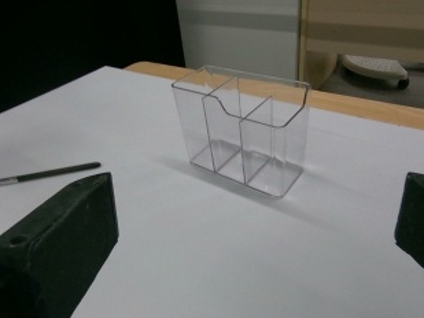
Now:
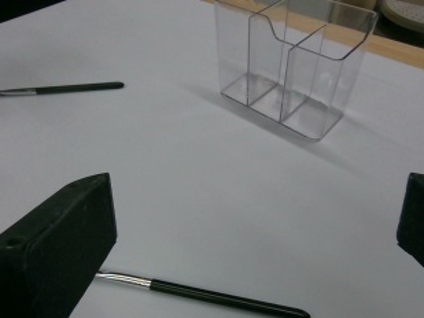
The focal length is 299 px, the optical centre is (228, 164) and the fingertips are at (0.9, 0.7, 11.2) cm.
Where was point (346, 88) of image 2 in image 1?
[298, 147]
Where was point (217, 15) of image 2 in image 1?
[176, 98]
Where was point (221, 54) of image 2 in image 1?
[186, 127]
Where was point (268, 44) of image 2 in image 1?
[221, 118]
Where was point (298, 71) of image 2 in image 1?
[252, 138]
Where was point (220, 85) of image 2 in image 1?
[188, 155]
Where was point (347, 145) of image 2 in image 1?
[310, 199]
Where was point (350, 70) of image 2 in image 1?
[296, 133]
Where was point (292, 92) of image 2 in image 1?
[255, 154]
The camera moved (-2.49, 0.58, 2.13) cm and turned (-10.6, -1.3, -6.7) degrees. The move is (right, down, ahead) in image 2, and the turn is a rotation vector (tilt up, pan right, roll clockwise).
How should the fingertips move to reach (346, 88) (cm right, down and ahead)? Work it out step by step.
Same point in image 1: (298, 147)
Lens distortion: small
Corrected for the turn = (298, 147) rotated by (10.6, 1.3, 6.7) degrees = (312, 99)
Shift in x = 312 − 346 = -34 px
Pixels from centre = 312 − 228 = 84 px
Depth = (focal length × move right − pixels from centre × move ahead) / shift = (299 × (-2.49) − 84 × 2.13) / (-34) = (-744.51 − 178.92) / (-34) = -923.43 / (-34) = 27.2 cm
Right of the camera = (x − centre x) × depth / focal length = (346 − 228) × 27.2 / 299 = 10.7 cm
Down from the camera = (y − centre y) × depth / focal length = (88 − 164) × 27.2 / 299 = -6.9 cm
From the fingertips = (right, down, depth) − fingertips = (10.7, -6.9, 27.2) − (0.9, 0.7, 11.2) = (9.8, -7.6, 16.0) cm
Would the fingertips close on that exact spot? no
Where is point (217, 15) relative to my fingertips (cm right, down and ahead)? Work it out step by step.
Same point in image 1: (176, 98)
Lens distortion: small
Corrected for the turn = (176, 98) rotated by (10.6, 1.3, 6.7) degrees = (192, 32)
Shift in x = 192 − 217 = -25 px
Pixels from centre = 192 − 228 = -36 px
Depth = (focal length × move right − pixels from centre × move ahead) / shift = (299 × (-2.49) − (-36) × 2.13) / (-25) = (-744.51 − (-76.68)) / (-25) = -667.83 / (-25) = 26.7 cm
Right of the camera = (x − centre x) × depth / focal length = (217 − 228) × 26.7 / 299 = -1.0 cm
Down from the camera = (y − centre y) × depth / focal length = (15 − 164) × 26.7 / 299 = -13.3 cm
From the fingertips = (right, down, depth) − fingertips = (-1.0, -13.3, 26.7) − (0.9, 0.7, 11.2) = (-1.9, -14.0, 15.5) cm
Would the fingertips close on that exact spot? no
